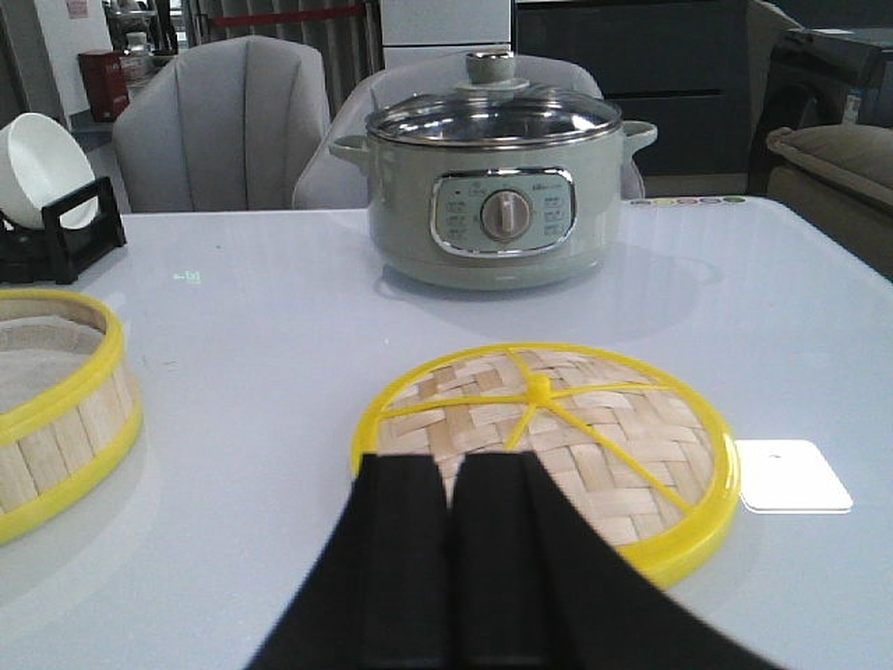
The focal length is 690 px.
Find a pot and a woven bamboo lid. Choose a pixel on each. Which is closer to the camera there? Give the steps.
Pot: at (494, 175), depth ≈ 54.9 cm
Woven bamboo lid: at (636, 450), depth ≈ 36.4 cm
Compare the depths: 36.4 < 54.9
Answer: woven bamboo lid
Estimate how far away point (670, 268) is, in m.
0.667
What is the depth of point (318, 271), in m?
0.693
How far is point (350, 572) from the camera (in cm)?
8.4
